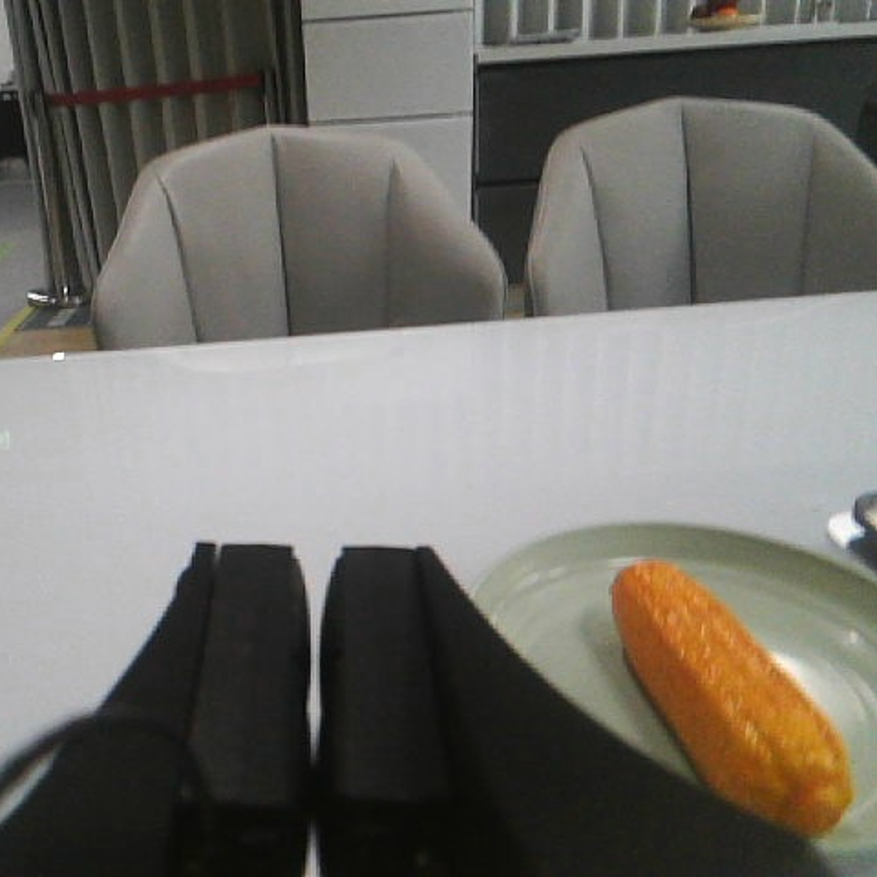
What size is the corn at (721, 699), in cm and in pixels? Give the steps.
Actual size ≈ 12.0 cm
Edge pixels: (616, 581), (833, 825)
Size in pixels = √((833 - 616)² + (825 - 581)²) = 327 px
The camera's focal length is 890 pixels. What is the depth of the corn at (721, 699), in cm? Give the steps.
Depth = focal length × actual size / size in pixels = 890 × 12.0 / 327 = 32.7 cm
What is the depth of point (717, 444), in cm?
60.0
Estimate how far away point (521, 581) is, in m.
0.421
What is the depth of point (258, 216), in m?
1.140
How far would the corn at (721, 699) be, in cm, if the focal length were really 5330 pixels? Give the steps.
Depth = focal length × actual size / size in pixels = 5330 × 12.0 / 327 = 195.6 cm
